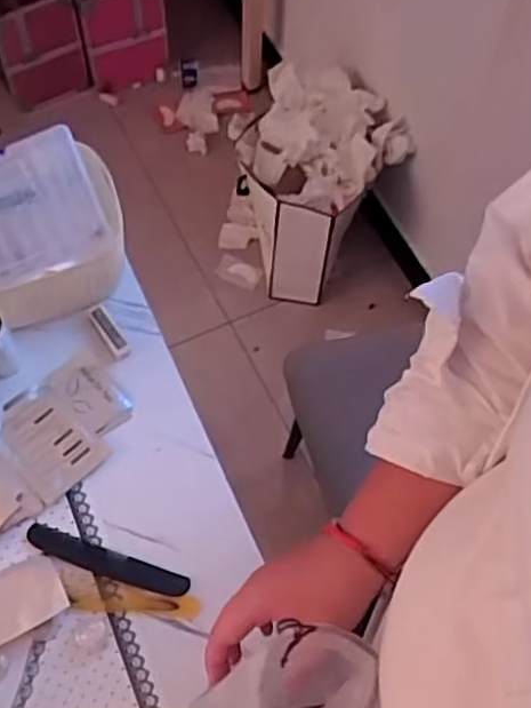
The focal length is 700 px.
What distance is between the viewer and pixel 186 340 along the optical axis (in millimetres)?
1620

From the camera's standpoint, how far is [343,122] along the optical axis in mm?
1597

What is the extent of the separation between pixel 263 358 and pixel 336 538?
3.746 ft

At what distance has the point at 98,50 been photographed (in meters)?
1.92

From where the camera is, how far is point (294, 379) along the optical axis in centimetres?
118.1

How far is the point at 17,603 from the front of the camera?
601mm

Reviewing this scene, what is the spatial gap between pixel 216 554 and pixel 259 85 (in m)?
1.63

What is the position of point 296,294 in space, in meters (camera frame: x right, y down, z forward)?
(0.066, -0.119, 1.700)

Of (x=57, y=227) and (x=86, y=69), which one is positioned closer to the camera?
(x=57, y=227)

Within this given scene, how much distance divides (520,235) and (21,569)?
0.50 meters

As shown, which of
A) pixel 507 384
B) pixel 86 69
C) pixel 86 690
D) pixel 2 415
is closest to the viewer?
pixel 507 384

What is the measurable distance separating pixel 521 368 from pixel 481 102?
1256 mm

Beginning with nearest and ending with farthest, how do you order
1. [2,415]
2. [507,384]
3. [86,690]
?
[507,384] → [86,690] → [2,415]

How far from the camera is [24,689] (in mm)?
574

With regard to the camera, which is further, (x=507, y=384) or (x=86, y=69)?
(x=86, y=69)

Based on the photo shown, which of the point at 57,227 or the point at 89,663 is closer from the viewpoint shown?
the point at 89,663

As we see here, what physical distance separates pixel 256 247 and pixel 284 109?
12.58 inches

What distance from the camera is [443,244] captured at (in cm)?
167.3

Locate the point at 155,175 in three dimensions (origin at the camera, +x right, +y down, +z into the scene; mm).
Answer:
(-290, -432, 1926)

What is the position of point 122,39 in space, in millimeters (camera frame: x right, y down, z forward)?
(-361, -740, 1914)

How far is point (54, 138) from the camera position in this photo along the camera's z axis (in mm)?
726

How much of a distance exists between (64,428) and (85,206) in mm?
233

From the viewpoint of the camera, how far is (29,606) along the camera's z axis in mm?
599
